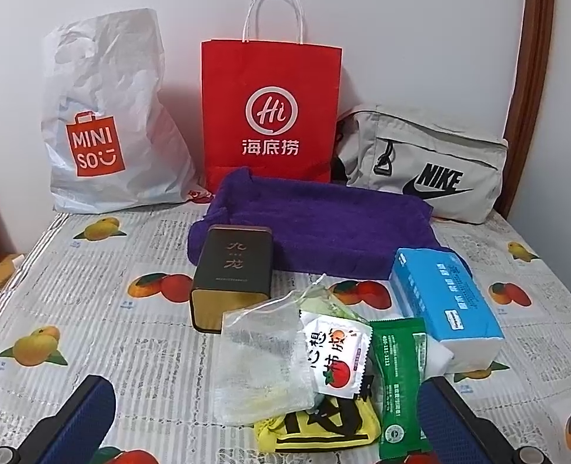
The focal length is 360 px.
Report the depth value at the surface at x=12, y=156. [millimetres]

634 millimetres

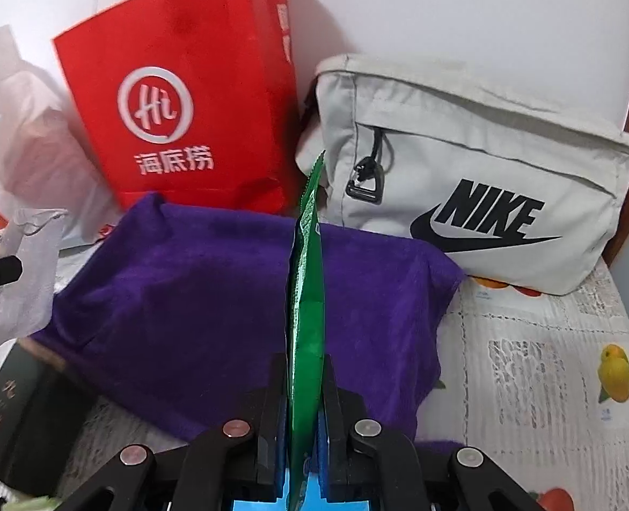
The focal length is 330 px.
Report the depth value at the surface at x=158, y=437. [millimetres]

205 millimetres

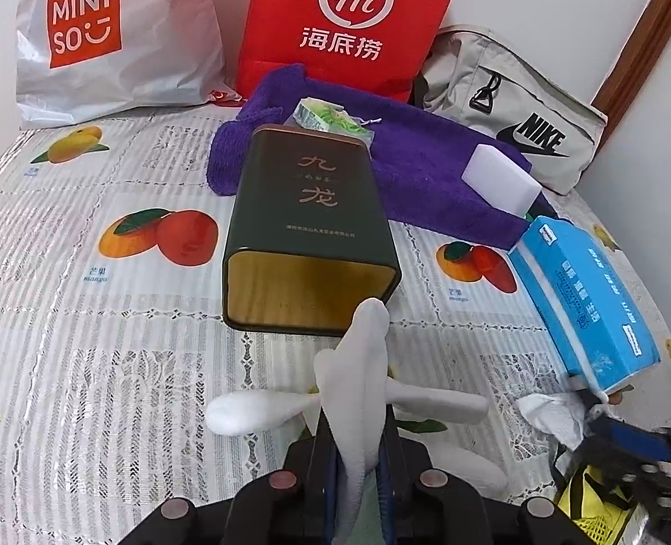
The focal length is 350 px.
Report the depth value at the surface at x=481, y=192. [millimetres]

357 millimetres

